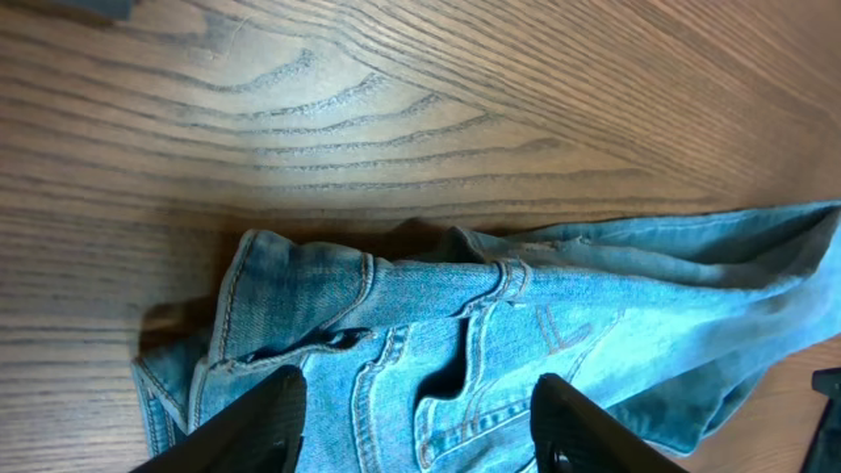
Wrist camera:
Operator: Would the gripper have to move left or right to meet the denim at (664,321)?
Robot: right
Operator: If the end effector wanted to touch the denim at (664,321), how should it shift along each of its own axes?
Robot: right 0.177 m, down 0.120 m, forward 0.182 m
